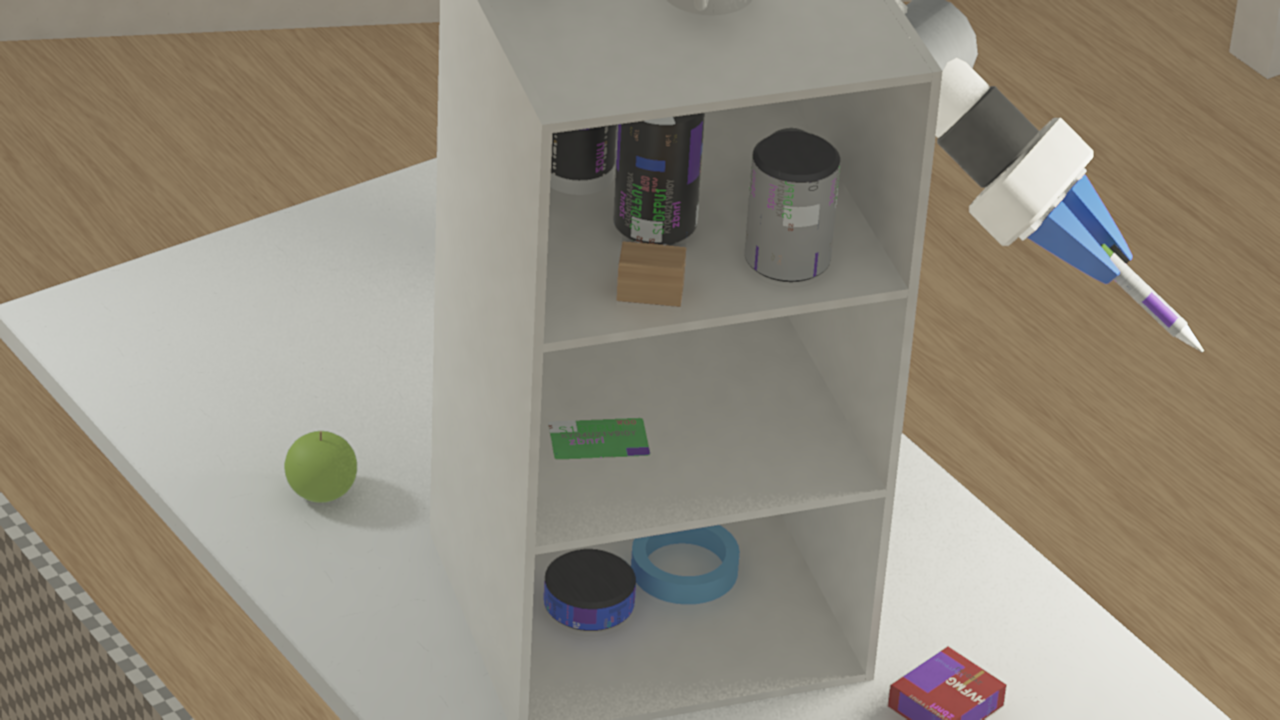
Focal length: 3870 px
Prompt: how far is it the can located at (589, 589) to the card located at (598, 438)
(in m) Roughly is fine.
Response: 0.2 meters.

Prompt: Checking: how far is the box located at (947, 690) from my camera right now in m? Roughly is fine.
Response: 3.5 meters.

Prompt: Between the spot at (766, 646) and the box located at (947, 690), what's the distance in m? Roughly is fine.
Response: 0.2 meters.

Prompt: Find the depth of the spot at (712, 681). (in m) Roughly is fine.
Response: 3.5 meters.

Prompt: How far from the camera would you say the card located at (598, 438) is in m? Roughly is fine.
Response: 3.4 meters.

